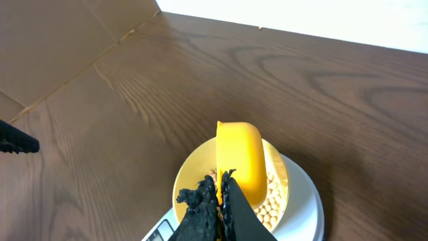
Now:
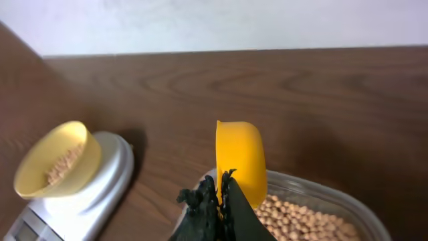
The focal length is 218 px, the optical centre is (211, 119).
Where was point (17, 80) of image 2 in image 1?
[138, 32]
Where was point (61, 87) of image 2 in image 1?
[188, 53]
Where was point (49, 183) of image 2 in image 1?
hidden
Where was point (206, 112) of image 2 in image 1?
out of view
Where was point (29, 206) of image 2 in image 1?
[165, 215]
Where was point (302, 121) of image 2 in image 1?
out of view
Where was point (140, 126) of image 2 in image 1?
[318, 151]
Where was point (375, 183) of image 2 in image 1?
out of view
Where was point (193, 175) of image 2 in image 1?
out of view
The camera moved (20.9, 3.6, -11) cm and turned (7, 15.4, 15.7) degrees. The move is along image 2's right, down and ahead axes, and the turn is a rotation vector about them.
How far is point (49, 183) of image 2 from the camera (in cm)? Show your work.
In image 1: hidden, so can't triangulate
Depth ≈ 33.3 cm
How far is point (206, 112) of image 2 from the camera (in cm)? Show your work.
In image 1: out of view, so can't triangulate
Depth ≈ 37.9 cm
